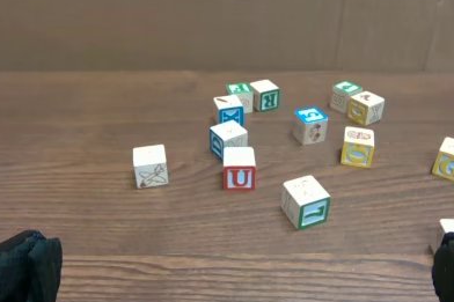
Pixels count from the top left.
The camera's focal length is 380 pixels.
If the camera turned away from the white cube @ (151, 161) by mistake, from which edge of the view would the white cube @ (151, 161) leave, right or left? left
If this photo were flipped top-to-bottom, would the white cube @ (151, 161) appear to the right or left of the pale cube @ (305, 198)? left
